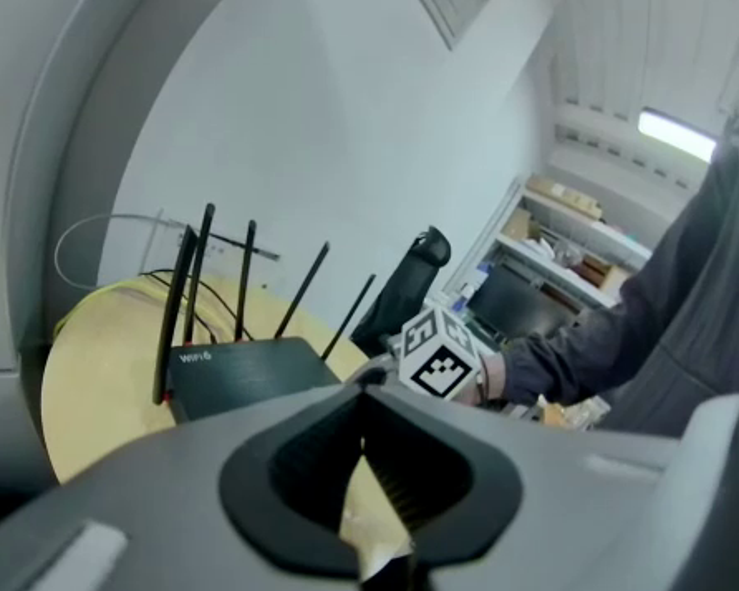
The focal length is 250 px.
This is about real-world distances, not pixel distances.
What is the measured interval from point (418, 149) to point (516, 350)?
65.5 centimetres

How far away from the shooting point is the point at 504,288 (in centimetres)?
161.3

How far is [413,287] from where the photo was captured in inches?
52.44

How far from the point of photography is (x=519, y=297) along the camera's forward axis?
5.183ft

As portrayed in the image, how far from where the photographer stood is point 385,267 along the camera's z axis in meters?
0.939

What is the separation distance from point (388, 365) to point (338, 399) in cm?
24.3

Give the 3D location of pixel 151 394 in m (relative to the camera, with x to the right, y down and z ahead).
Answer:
(-0.250, 0.122, 0.226)

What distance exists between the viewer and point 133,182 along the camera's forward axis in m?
0.325

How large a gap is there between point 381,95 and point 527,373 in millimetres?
657

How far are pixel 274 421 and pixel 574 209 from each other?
2.069 metres

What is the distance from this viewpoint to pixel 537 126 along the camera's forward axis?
59.22 inches

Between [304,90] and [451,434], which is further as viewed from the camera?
[304,90]

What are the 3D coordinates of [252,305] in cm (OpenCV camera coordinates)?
(-25.6, 2.5, 51.8)

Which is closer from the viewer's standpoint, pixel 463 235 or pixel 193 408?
pixel 193 408

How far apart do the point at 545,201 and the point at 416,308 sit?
1.267 meters

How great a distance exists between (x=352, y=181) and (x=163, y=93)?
47.4 centimetres

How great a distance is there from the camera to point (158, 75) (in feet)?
0.813

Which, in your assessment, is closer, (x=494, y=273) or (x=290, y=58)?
(x=290, y=58)

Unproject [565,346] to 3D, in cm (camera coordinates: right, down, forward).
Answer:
(24.0, 6.7, 26.5)

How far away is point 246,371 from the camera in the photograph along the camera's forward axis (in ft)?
0.997

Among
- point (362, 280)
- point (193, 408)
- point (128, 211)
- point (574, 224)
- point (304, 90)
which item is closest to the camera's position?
point (193, 408)

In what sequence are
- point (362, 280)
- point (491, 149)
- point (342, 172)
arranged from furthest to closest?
1. point (491, 149)
2. point (362, 280)
3. point (342, 172)

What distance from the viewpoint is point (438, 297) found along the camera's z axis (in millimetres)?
1801
